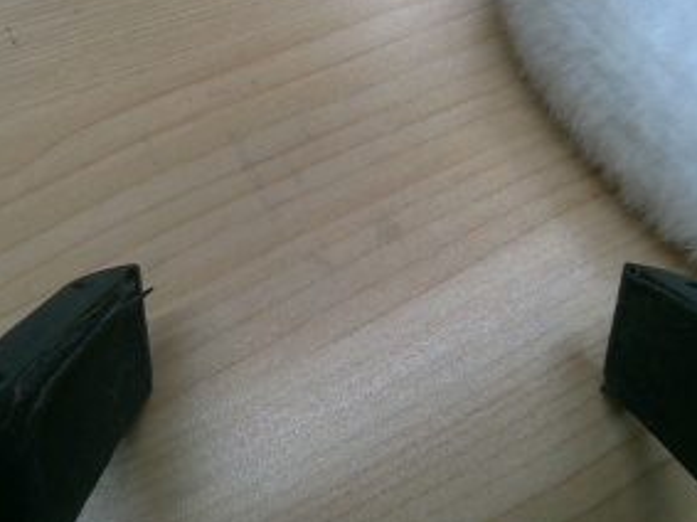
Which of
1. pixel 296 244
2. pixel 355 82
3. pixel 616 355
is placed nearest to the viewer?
pixel 616 355

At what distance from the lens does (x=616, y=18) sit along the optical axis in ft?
0.485

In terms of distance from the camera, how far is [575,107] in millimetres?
137

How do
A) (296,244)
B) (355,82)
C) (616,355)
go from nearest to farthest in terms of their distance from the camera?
(616,355) < (296,244) < (355,82)

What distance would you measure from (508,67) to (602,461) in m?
0.100

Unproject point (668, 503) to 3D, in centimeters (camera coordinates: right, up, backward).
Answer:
(6.0, -4.5, -10.2)

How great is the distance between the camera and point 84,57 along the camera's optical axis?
0.140 m

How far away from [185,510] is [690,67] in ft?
0.519

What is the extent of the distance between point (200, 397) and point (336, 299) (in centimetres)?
3.4

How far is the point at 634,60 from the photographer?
14.1cm

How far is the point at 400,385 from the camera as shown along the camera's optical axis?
0.356 feet

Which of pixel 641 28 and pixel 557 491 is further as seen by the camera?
pixel 641 28

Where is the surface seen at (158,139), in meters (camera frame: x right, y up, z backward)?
(-0.046, 0.030, -0.128)

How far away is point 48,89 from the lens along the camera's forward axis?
0.134 metres

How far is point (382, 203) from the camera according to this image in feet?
0.417

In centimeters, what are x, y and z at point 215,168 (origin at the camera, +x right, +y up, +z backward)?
(-3.1, 2.2, -12.4)

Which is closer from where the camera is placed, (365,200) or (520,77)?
(365,200)

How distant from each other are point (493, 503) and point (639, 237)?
0.070 metres

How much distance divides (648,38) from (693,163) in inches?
1.58

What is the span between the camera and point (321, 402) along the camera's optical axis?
0.106 metres

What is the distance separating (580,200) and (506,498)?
2.76 inches

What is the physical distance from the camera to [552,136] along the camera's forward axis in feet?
0.452

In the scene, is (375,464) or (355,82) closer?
(375,464)
